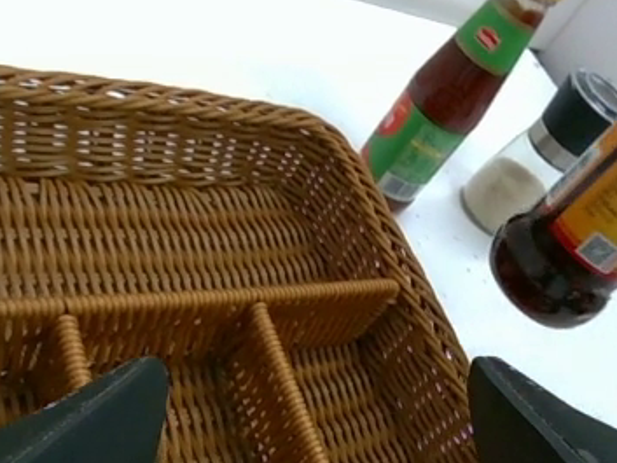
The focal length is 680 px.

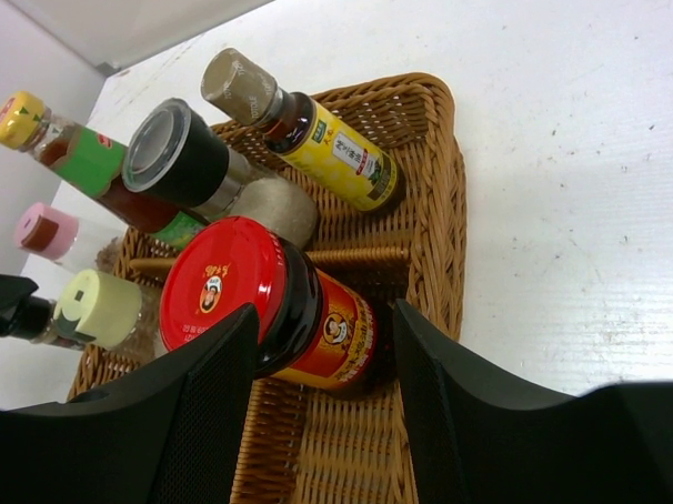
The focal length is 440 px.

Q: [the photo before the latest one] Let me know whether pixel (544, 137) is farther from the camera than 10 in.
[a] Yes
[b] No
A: [a] Yes
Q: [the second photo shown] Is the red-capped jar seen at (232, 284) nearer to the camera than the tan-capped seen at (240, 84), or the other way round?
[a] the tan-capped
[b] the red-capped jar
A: [b] the red-capped jar
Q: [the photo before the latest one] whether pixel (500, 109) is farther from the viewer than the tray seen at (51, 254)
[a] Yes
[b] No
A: [a] Yes
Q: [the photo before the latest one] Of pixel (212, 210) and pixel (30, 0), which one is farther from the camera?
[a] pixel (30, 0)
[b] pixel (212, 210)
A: [a] pixel (30, 0)
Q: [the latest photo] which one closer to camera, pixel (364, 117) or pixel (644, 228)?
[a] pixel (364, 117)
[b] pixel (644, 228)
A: [b] pixel (644, 228)
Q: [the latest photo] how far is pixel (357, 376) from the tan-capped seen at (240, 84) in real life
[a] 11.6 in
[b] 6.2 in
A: [b] 6.2 in
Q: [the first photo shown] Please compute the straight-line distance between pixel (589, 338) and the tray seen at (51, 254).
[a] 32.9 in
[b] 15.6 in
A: [b] 15.6 in
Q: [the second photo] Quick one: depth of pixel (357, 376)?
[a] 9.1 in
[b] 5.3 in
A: [a] 9.1 in
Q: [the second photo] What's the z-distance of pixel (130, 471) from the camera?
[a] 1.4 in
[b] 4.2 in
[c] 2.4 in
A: [c] 2.4 in
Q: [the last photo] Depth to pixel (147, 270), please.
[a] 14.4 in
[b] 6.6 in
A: [a] 14.4 in
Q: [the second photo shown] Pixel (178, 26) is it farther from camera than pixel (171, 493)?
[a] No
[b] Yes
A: [b] Yes
